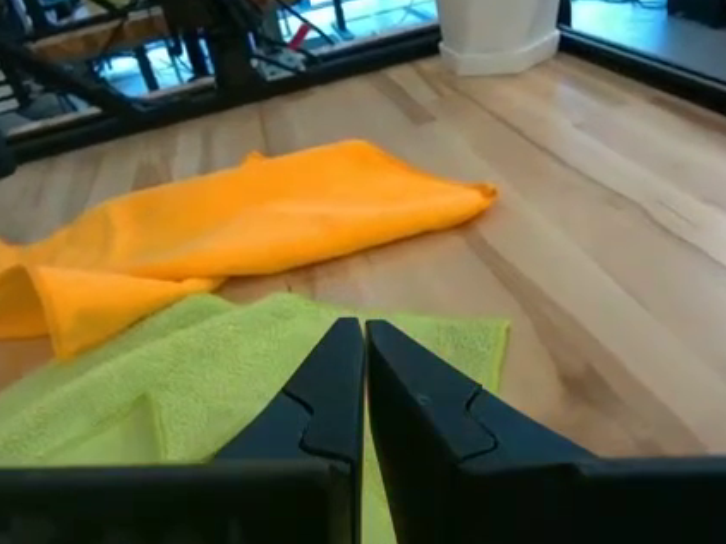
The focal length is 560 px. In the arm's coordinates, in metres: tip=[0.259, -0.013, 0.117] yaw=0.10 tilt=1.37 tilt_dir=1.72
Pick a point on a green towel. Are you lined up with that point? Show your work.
Green towel: at (170, 404)
Where the gripper would land if it went straight down: below the image
Offset right in the image ≈ -0.113 m
Offset up in the image ≈ 0.113 m
Image right, in the arm's axes = (cos(yaw), sin(yaw)) = (cos(0.10), sin(0.10)) = (0.995, 0.100)
Image up, in the arm's axes = (-sin(yaw), cos(yaw)) = (-0.100, 0.995)
Move = offset right × image right + offset up × image up = -0.113 × (0.995, 0.100) + 0.113 × (-0.100, 0.995) = (-0.124, 0.101) m
Goal = tip + move = (0.259, -0.013) + (-0.124, 0.101) = (0.135, 0.088) m
Length of the move = √((-0.124)² + 0.101²) = 0.160 m
Lined up (within 0.02 m)? 0.160 ≥ 0.02, so no
